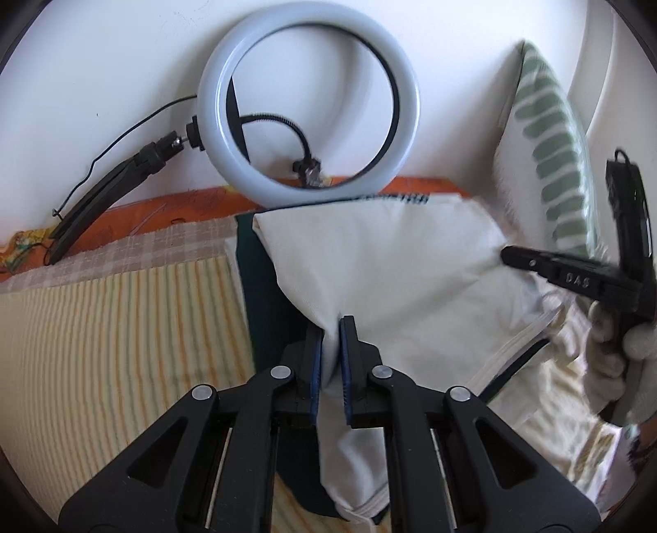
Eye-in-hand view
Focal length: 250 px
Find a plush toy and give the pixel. plush toy not visible
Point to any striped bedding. <123, 328>
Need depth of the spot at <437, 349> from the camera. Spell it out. twelve centimetres
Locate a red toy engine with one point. red toy engine not visible
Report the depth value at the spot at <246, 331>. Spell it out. seventeen centimetres
